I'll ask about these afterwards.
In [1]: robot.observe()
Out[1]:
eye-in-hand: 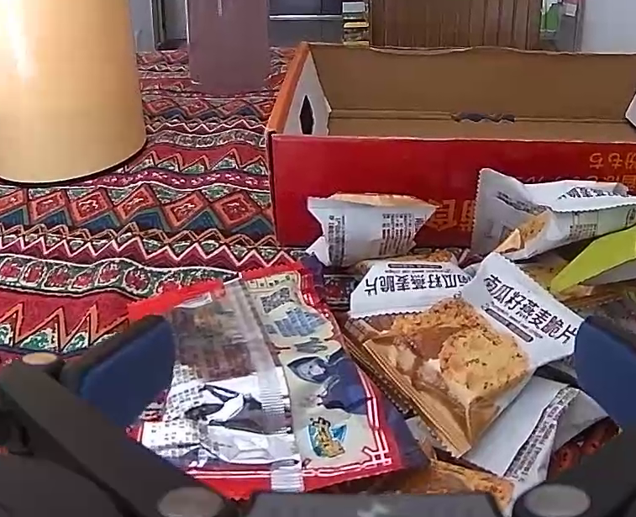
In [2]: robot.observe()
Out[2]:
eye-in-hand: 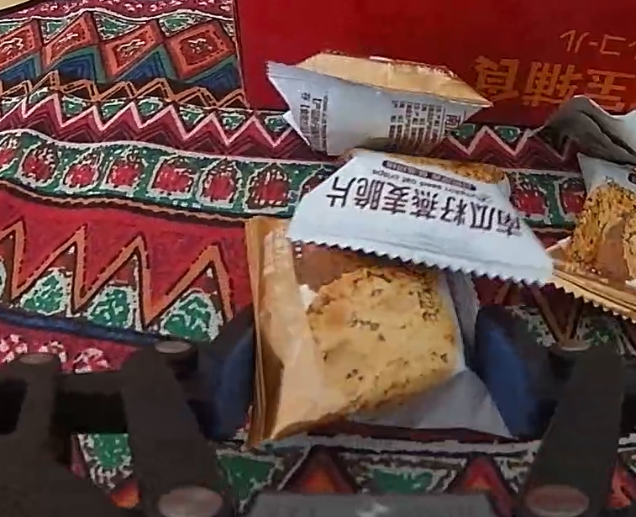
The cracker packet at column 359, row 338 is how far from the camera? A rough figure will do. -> 129 millimetres.
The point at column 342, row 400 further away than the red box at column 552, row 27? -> No.
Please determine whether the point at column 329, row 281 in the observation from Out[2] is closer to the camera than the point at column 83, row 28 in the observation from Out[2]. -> Yes.
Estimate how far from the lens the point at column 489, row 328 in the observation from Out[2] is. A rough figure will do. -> 123 millimetres.
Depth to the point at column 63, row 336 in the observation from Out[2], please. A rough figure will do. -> 173 millimetres.
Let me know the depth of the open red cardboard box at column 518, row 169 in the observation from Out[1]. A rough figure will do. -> 327 millimetres.
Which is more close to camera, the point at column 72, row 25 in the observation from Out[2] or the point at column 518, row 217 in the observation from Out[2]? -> The point at column 518, row 217 in the observation from Out[2].
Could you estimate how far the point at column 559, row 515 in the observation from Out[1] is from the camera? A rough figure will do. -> 59 millimetres.
